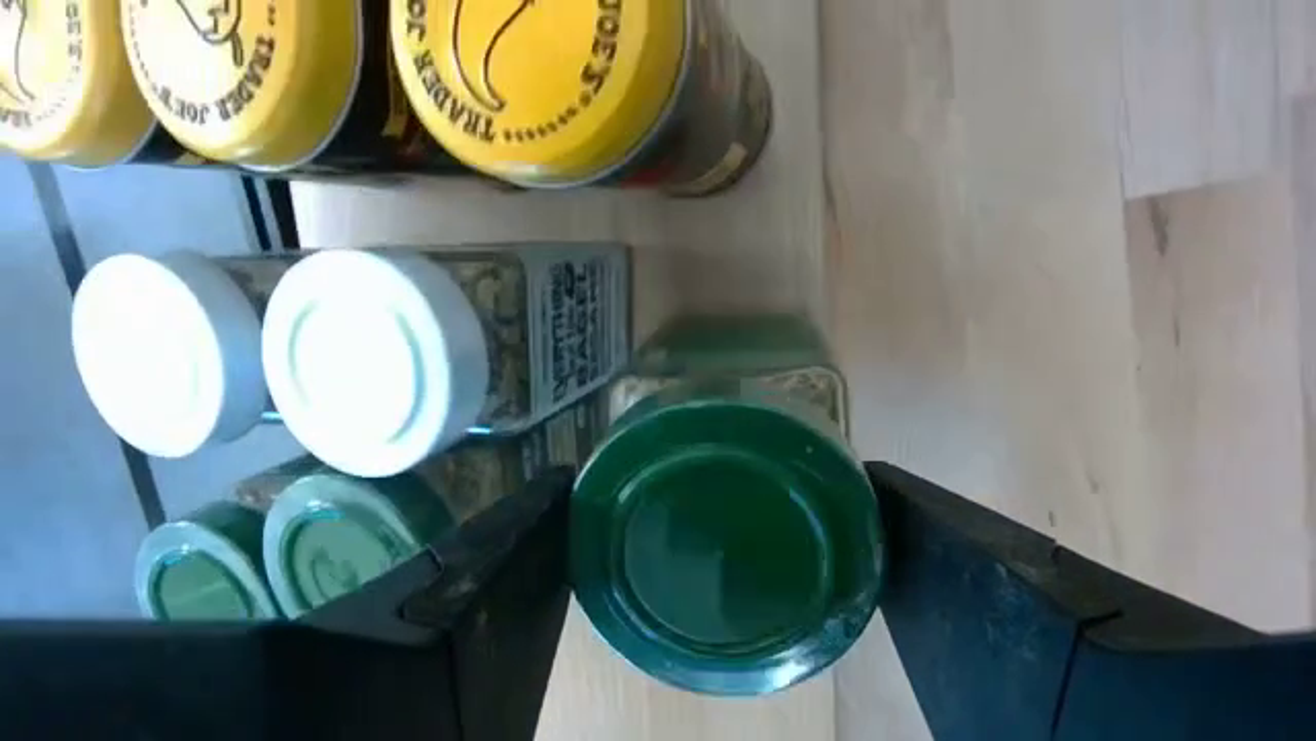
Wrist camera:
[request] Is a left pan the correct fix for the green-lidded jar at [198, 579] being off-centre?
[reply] yes
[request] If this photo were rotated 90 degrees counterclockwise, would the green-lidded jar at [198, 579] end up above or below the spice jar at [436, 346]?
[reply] below
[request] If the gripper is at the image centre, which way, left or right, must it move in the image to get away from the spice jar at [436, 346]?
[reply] right
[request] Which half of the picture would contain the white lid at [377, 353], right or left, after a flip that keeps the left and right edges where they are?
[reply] left
